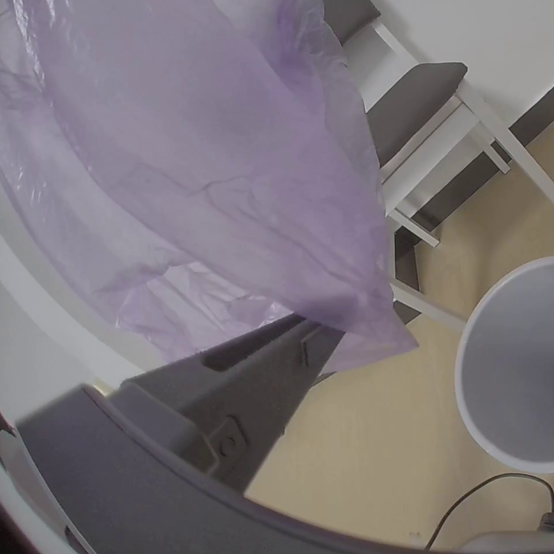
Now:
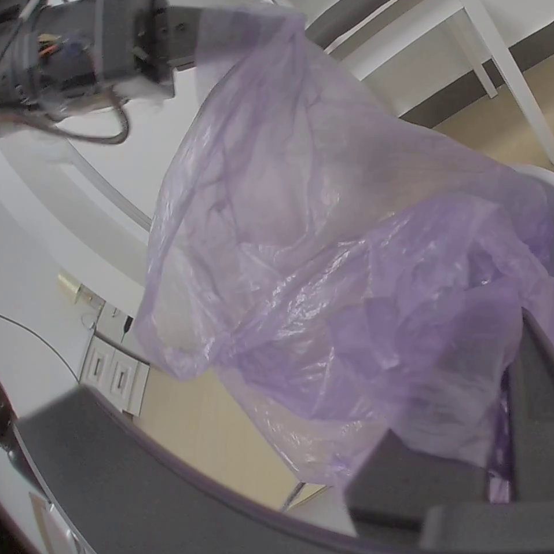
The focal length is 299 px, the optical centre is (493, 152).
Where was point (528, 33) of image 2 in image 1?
[526, 109]
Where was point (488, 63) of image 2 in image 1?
[495, 144]
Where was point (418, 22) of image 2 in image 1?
[443, 140]
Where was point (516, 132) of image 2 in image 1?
[536, 205]
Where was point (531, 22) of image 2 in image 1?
[527, 98]
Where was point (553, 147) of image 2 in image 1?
out of view
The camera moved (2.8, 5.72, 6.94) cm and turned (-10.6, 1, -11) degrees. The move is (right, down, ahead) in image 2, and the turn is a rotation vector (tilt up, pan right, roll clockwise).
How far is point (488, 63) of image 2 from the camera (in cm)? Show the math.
Match in image 1: (495, 144)
Lens distortion: small
Corrected for the turn = (495, 144) rotated by (10.6, -1, 11) degrees = (497, 88)
Shift in y = 88 − 63 = 25 px
Pixels from centre = 88 − 152 = -64 px
Depth = (focal length × move down − pixels from centre × move ahead) ÷ shift = (299 × 5.72 − (-64) × 6.94) ÷ 25 = (1710.28 − (-444.16)) ÷ 25 = 2154.44 ÷ 25 = 86.2 cm
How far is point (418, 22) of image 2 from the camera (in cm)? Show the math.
Match in image 1: (443, 140)
Lens distortion: too large to triangulate
Depth ≈ 37.7 cm
